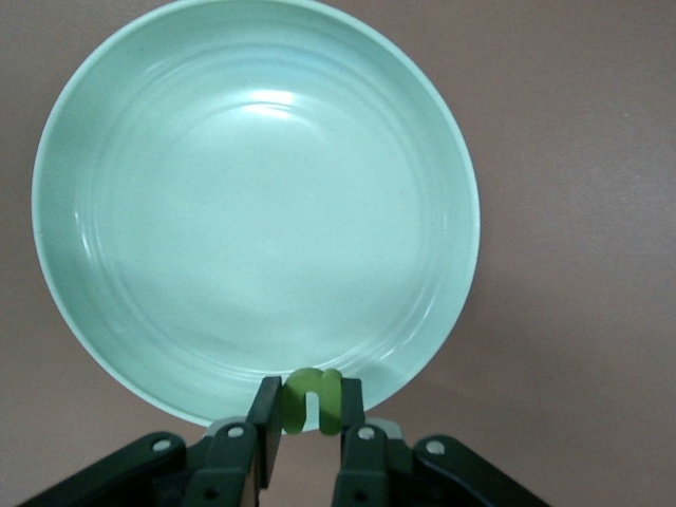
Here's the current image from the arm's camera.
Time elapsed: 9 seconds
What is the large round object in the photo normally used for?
It is normally used for serving or holding food.
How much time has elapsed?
9 seconds have elapsed.
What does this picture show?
A black two-fingered gripper holds a small green arch-shaped piece over the edge of a round pale green dish on a brown surface.
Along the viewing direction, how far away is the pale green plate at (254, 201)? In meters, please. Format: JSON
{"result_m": 0.200}
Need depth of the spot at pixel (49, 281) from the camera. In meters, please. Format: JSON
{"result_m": 0.186}
